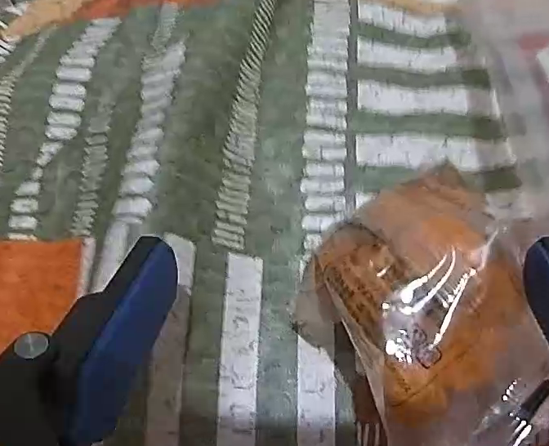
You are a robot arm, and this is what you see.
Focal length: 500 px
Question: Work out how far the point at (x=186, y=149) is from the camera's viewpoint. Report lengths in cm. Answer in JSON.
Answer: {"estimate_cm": 15.9}

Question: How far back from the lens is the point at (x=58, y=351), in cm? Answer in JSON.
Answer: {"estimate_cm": 8.1}

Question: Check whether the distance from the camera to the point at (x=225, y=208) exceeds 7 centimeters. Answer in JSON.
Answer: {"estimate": true}

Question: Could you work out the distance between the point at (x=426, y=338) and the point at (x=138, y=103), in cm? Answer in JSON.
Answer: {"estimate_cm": 12.2}

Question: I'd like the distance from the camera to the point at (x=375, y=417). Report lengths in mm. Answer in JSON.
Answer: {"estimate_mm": 144}

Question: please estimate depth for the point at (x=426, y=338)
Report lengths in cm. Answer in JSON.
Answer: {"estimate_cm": 10.6}

